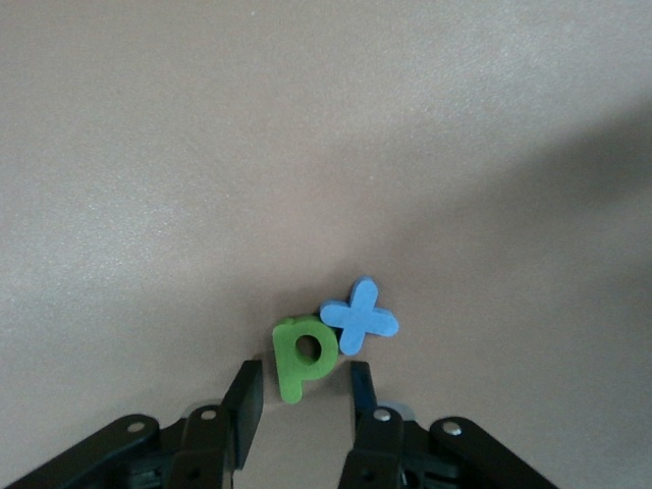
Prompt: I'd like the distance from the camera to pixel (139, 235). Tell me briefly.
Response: It's roughly 151mm from the lens.

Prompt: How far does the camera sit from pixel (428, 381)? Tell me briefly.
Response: Pixel (428, 381) sits about 159mm away.

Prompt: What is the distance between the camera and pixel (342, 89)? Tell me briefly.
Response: Looks like 144mm.

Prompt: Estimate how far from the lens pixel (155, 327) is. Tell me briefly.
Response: It's roughly 155mm from the lens.

